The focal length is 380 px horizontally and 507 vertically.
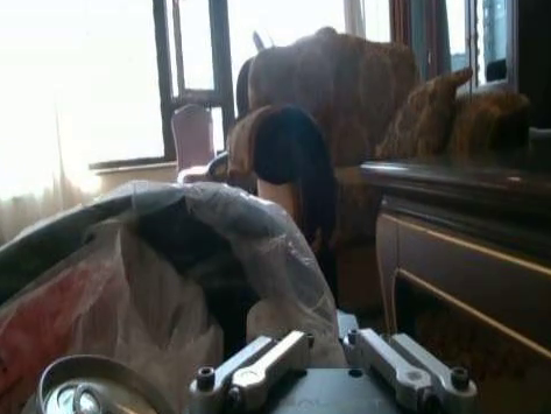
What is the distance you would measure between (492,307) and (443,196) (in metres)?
0.175

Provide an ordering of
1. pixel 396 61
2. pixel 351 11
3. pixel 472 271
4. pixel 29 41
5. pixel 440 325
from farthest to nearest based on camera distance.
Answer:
1. pixel 351 11
2. pixel 29 41
3. pixel 396 61
4. pixel 440 325
5. pixel 472 271

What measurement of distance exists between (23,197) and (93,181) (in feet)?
1.842

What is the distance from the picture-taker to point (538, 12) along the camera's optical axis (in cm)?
231.0

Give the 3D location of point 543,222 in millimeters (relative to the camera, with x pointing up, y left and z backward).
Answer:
(-17, -390, -523)

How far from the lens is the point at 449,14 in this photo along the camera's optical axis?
3.576 metres

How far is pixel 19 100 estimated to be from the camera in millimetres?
3436

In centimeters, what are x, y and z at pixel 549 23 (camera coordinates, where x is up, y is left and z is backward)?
(88.6, -176.8, -231.1)

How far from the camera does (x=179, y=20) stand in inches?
141.37

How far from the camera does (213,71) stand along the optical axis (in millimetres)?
3920

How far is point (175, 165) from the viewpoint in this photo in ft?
12.462

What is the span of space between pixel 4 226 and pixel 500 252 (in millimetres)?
3941

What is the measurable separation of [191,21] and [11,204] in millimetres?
2042

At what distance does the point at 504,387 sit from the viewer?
644 mm

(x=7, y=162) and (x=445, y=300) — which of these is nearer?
(x=445, y=300)

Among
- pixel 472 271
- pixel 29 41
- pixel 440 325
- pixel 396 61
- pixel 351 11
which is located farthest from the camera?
pixel 351 11

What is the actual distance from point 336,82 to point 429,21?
2380 millimetres

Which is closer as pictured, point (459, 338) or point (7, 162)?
point (459, 338)

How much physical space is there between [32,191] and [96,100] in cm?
83.8

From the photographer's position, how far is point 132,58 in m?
3.797

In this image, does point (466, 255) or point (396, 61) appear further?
point (396, 61)

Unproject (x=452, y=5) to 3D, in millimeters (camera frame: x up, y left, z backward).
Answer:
(1475, -1730, -3562)

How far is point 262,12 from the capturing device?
3.988 meters
